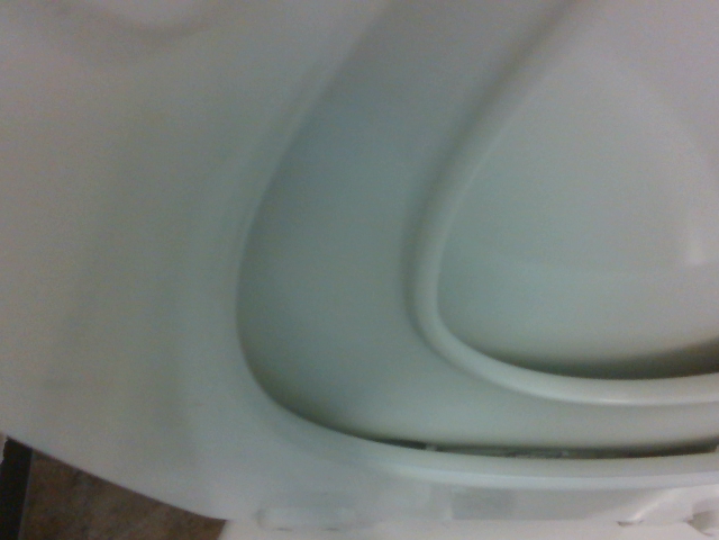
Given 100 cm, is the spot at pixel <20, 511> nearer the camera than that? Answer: yes
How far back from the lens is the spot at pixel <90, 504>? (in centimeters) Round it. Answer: 61 cm
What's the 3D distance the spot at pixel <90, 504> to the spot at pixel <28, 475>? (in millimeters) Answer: 59 mm
